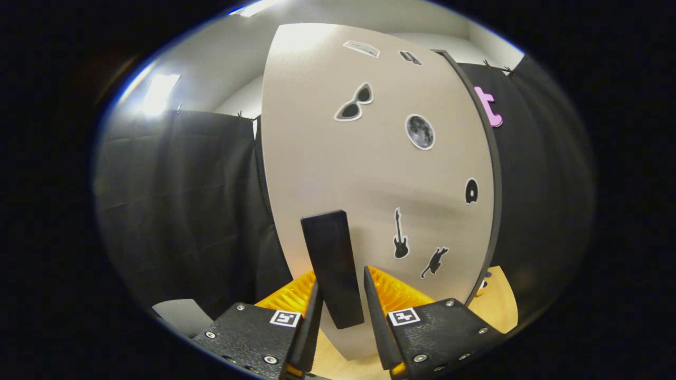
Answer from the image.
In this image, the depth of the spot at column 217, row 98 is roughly 144.7 cm.
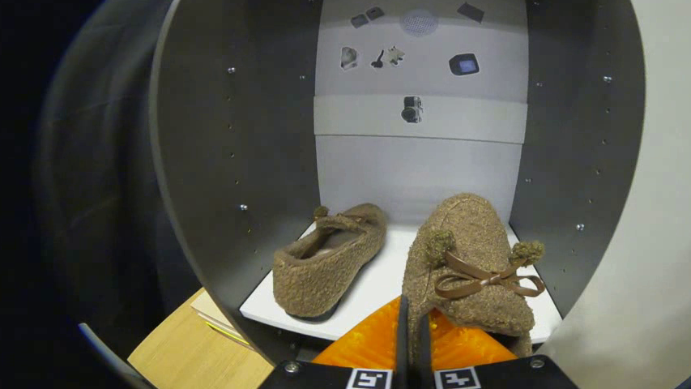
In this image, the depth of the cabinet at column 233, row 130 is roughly 25.1 cm.
